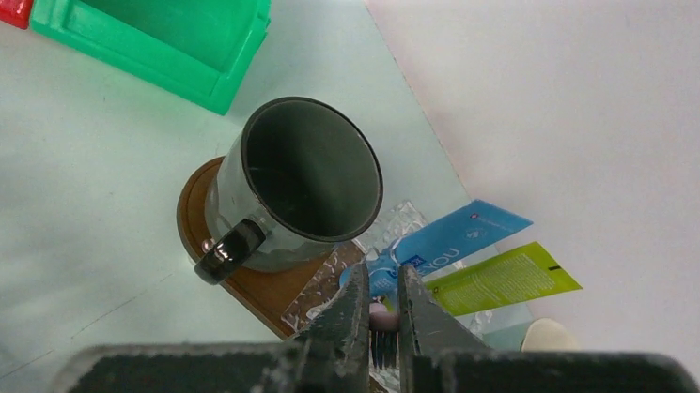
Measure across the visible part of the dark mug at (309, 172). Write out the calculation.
Actual size ≈ 11.2 cm
Endpoints: (206, 216), (371, 146)
Size in pixels = √((371 − 206)² + (216 − 146)²) = 179 px
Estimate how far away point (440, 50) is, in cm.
48.5
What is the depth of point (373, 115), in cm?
44.2
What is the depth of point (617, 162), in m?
0.403
